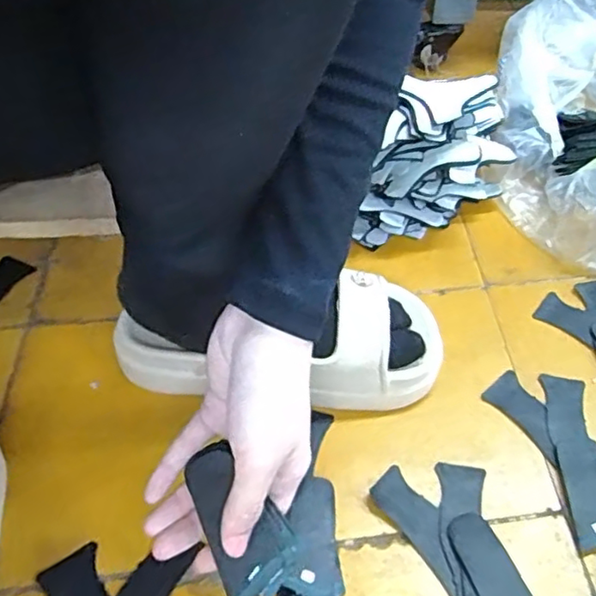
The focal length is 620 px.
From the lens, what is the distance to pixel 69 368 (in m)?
0.530

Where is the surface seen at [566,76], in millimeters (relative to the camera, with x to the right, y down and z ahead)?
(305, -251, 647)

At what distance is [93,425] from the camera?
1.628ft

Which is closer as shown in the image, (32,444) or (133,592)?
(133,592)

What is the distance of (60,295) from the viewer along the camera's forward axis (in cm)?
56.2

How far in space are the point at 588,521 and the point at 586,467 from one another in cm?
3.7

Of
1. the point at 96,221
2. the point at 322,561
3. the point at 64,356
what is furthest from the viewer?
the point at 64,356

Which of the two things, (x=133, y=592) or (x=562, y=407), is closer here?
(x=133, y=592)

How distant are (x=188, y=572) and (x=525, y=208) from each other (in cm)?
42.6

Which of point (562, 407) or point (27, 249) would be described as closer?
point (562, 407)

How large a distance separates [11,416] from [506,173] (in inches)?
19.30

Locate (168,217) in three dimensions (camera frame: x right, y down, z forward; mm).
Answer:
(-66, -43, 329)

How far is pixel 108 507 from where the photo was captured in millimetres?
455

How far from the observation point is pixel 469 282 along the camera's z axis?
56.2 cm

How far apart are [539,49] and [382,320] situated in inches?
15.74

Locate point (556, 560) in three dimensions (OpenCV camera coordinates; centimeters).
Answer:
(17.2, 17.1, 41.8)

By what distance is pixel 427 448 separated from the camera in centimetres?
46.9

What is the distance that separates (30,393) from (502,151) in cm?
46.0

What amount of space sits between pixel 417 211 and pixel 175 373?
25.6 centimetres

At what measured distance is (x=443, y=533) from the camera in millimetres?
431

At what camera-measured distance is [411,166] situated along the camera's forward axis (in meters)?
0.557

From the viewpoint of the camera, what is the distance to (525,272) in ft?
1.821

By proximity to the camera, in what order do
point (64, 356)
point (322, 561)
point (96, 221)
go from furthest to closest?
point (64, 356), point (96, 221), point (322, 561)
